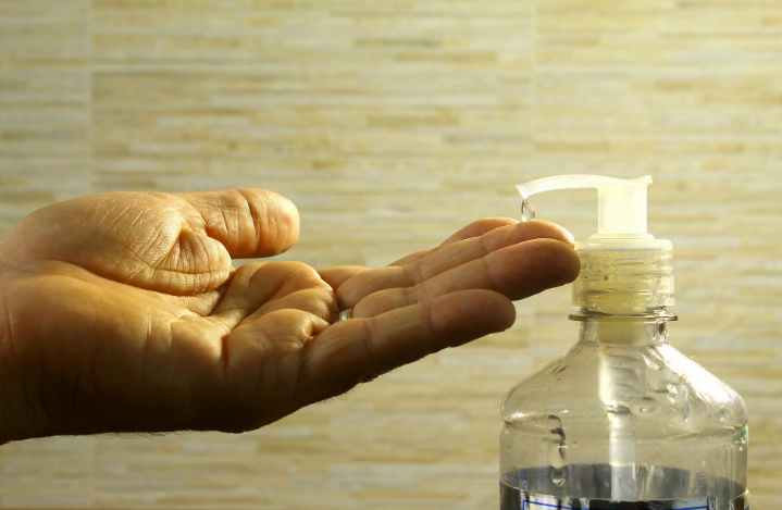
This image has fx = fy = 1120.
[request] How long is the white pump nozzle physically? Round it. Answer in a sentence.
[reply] The span of the white pump nozzle along its longest direction is 4 cm.
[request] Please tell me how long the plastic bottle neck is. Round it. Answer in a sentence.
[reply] At its longest, the plastic bottle neck measures roughly 3 cm.
